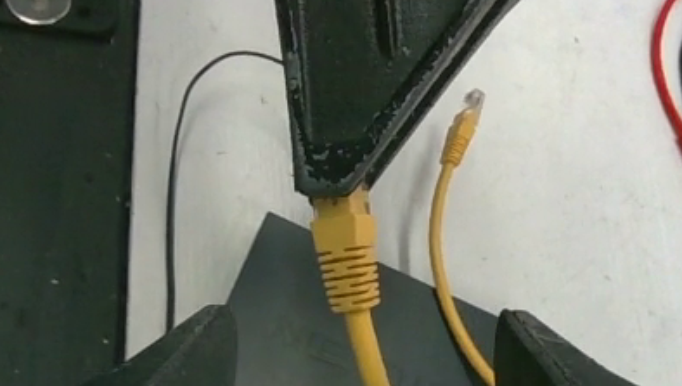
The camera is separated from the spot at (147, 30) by 15.7 inches.
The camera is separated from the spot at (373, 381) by 6.8 inches.
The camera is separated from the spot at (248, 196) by 14.9 inches.
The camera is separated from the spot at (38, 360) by 12.7 inches.
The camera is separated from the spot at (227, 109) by 15.5 inches.
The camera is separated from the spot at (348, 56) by 6.6 inches.
